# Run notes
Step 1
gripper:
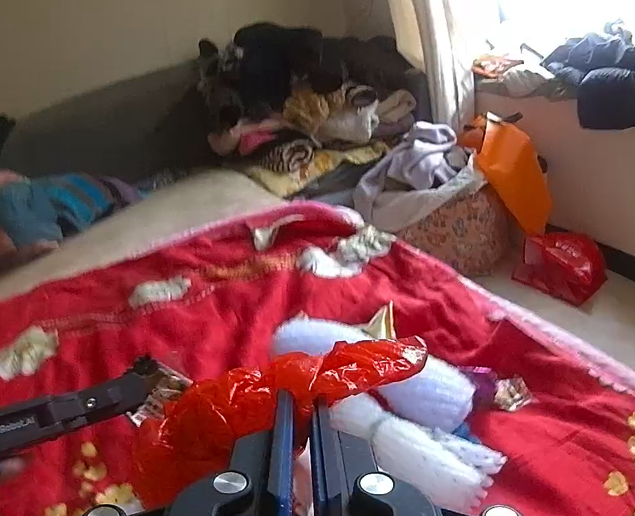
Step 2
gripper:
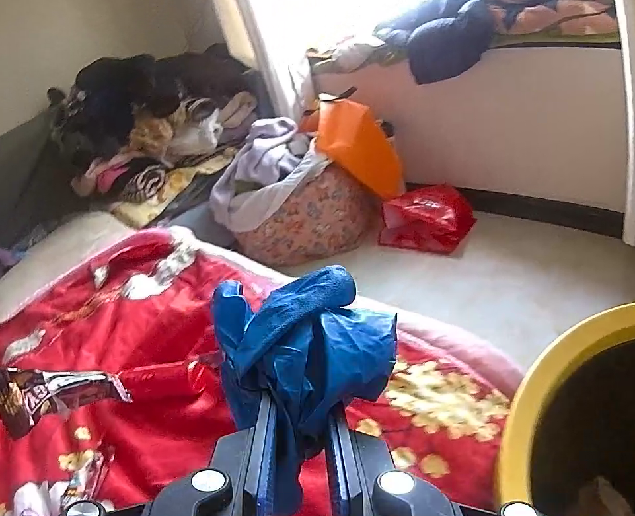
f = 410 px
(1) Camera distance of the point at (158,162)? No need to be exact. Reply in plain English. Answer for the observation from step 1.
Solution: The point at (158,162) appears at a camera distance of 7 ft.
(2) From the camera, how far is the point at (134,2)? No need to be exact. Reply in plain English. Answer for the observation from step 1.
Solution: The z-distance from the camera to the point at (134,2) is 6 ft.
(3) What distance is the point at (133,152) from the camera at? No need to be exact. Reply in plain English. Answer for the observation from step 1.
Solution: The distance between the lens and the point at (133,152) is 6 ft.
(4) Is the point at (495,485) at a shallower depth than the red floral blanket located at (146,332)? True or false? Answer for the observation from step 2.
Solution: true
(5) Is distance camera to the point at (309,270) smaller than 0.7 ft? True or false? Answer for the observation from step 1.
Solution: false
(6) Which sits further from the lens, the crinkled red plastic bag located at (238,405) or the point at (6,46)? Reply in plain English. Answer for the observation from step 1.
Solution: Of the point at (6,46) and the crinkled red plastic bag located at (238,405), the one with the larger depth is the point at (6,46).
